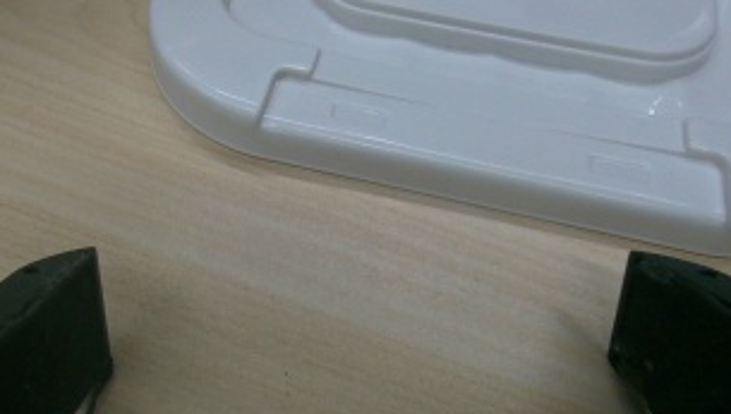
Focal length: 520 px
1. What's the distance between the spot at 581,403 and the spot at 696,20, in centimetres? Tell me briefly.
About 9.4 cm, straight-line.
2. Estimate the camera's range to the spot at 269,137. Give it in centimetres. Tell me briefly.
11.0 cm.
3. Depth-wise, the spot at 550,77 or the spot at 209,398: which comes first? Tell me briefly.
The spot at 209,398 is closest.
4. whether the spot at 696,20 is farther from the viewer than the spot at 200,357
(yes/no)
yes
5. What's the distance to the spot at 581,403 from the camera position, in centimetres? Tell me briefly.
9.7 cm from the camera.
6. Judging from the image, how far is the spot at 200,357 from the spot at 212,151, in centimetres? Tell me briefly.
Looks like 4.7 cm.
